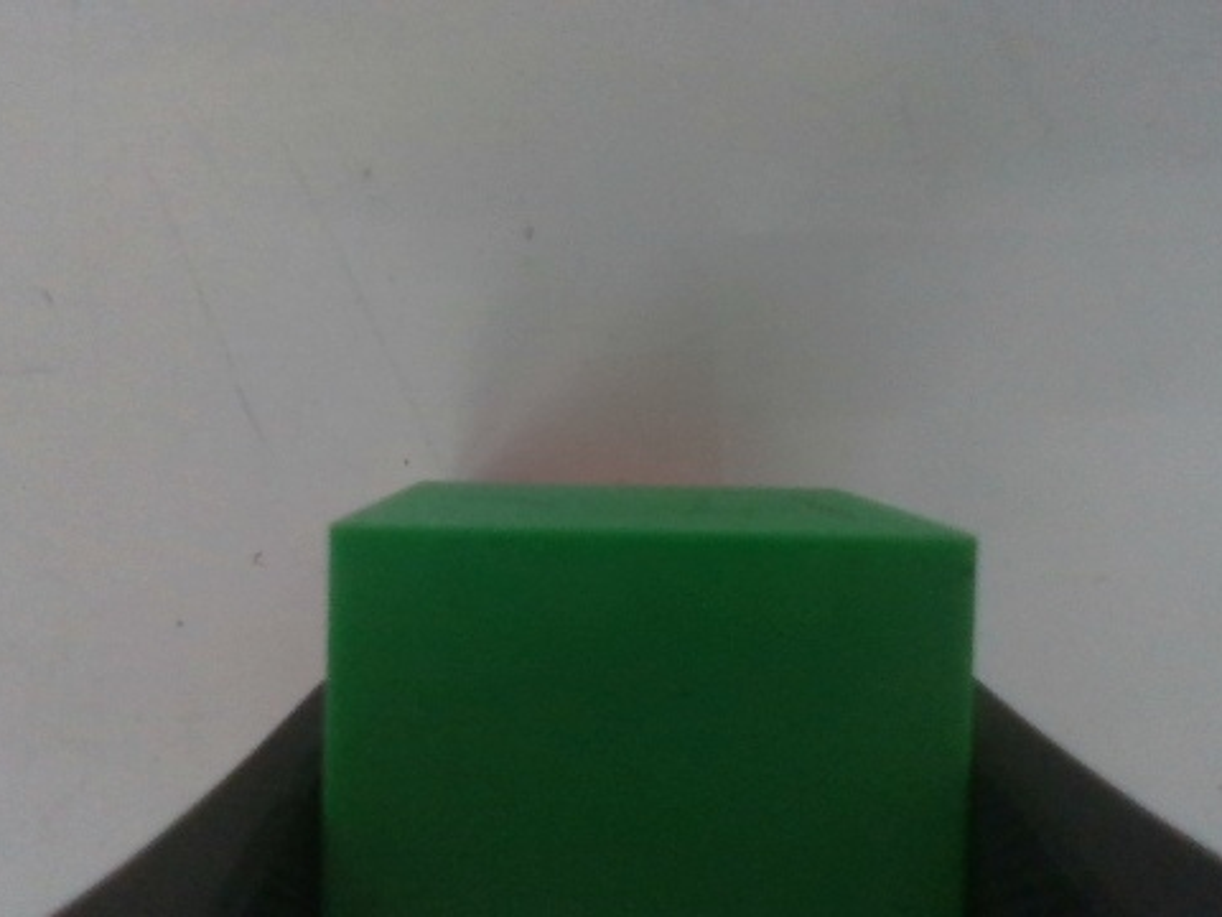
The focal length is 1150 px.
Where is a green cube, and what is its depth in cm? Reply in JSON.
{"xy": [650, 689], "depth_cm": 9.3}
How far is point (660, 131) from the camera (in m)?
0.198
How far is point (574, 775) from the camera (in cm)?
9.3
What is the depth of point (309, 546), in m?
0.196
